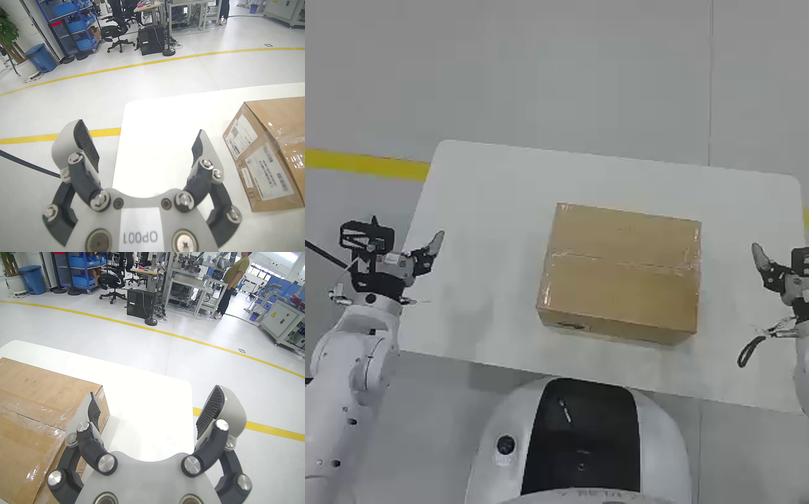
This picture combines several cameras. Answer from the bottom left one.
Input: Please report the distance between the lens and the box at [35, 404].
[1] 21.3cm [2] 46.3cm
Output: 1
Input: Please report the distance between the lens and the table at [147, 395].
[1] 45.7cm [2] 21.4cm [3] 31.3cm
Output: 1
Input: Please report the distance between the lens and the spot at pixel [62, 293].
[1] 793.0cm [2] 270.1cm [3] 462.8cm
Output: 2
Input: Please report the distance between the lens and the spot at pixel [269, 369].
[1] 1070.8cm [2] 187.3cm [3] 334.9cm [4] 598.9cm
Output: 2
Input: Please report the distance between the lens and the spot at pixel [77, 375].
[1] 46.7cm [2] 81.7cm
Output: 1
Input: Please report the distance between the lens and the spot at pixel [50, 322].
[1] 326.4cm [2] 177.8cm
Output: 2
